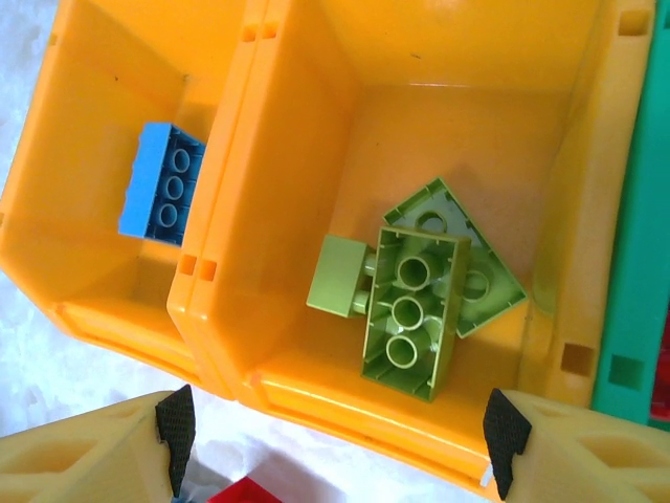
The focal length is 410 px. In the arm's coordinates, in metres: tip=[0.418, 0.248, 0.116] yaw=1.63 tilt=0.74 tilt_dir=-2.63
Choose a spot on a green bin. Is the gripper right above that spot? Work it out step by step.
Green bin: at (628, 304)
Where the gripper would land: (407, 381)
Offset right in the picture ≈ 0.064 m
Offset up in the picture ≈ 0.023 m
Picture right, in the arm's axes = (cos(yaw), sin(yaw)) = (cos(1.63), sin(1.63)) = (-0.059, 0.998)
Picture up, in the arm's axes = (-sin(yaw), cos(yaw)) = (-0.998, -0.059)
Move = offset right * picture right + offset up * picture up = 0.064 * (-0.059, 0.998) + 0.023 * (-0.998, -0.059) = (-0.027, 0.063) m
New position = tip + move = (0.418, 0.248) + (-0.027, 0.063) = (0.391, 0.311) m
Distance to move = sqrt((-0.027)^2 + 0.063^2) = 0.069 m
Lined up (within 0.02 m)? 0.069 >= 0.02, so no
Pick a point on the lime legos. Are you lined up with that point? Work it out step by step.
Lime legos: at (414, 314)
Where the gripper would land: (407, 381)
Offset right in the picture ≈ 0.004 m
Offset up in the picture ≈ 0.026 m
Picture right, in the arm's axes = (cos(yaw), sin(yaw)) = (cos(1.63), sin(1.63)) = (-0.059, 0.998)
Picture up, in the arm's axes = (-sin(yaw), cos(yaw)) = (-0.998, -0.059)
Move = offset right * picture right + offset up * picture up = 0.004 * (-0.059, 0.998) + 0.026 * (-0.998, -0.059) = (-0.026, 0.002) m
New position = tip + move = (0.418, 0.248) + (-0.026, 0.002) = (0.392, 0.250) m
Distance to move = sqrt((-0.026)^2 + 0.002^2) = 0.026 m
Lined up (within 0.02 m)? 0.026 >= 0.02, so no
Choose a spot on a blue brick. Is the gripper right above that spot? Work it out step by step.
Blue brick: at (162, 194)
Where the gripper would land: (407, 381)
Offset right in the picture ≈ -0.133 m
Offset up in the picture ≈ 0.095 m
Picture right, in the arm's axes = (cos(yaw), sin(yaw)) = (cos(1.63), sin(1.63)) = (-0.059, 0.998)
Picture up, in the arm's axes = (-sin(yaw), cos(yaw)) = (-0.998, -0.059)
Move = offset right * picture right + offset up * picture up = -0.133 * (-0.059, 0.998) + 0.095 * (-0.998, -0.059) = (-0.087, -0.138) m
New position = tip + move = (0.418, 0.248) + (-0.087, -0.138) = (0.331, 0.110) m
Distance to move = sqrt((-0.087)^2 + (-0.138)^2) = 0.163 m
Lined up (within 0.02 m)? 0.163 >= 0.02, so no
